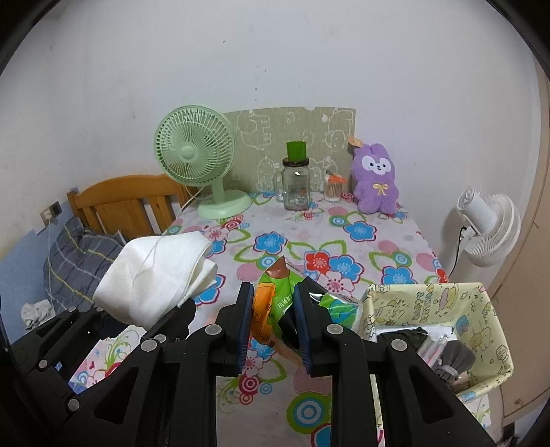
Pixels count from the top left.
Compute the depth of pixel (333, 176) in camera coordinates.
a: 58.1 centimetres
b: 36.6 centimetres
a: 58.1 centimetres
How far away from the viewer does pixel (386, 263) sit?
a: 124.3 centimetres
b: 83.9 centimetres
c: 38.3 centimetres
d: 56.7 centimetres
c: 38.3 centimetres
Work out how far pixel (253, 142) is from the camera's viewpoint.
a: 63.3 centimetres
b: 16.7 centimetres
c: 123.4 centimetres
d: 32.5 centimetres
a: 63.3 centimetres
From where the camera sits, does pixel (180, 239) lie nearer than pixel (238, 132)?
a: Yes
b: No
a: Yes
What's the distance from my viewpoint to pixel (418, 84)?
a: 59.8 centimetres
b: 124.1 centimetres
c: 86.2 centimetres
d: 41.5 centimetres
d: 41.5 centimetres
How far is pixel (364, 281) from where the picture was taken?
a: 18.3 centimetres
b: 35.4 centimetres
b: 35.4 centimetres
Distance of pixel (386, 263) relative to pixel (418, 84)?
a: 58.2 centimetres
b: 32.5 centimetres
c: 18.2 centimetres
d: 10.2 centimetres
a: 58.2 centimetres
